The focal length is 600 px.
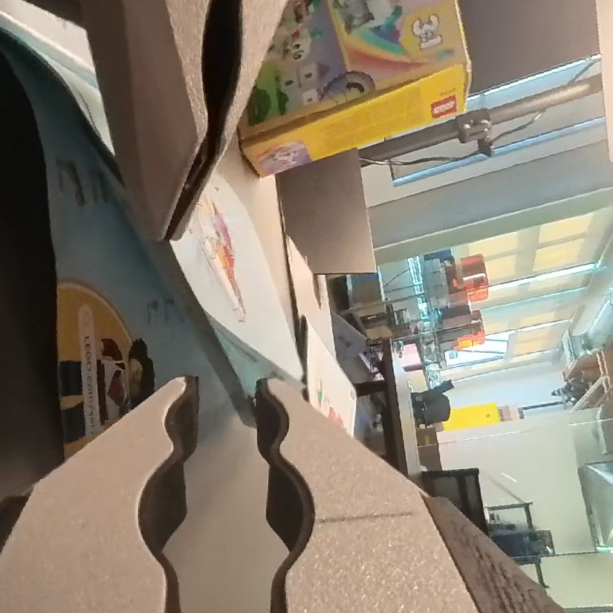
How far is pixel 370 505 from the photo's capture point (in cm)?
9.2

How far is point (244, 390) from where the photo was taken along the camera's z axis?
8.62 inches

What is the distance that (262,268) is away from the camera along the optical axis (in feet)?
0.963

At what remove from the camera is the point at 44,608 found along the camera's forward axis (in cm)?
6.6

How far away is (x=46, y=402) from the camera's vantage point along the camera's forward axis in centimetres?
15.0

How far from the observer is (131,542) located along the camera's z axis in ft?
0.258

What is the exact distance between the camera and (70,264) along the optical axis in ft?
0.535

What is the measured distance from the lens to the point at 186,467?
0.223 metres
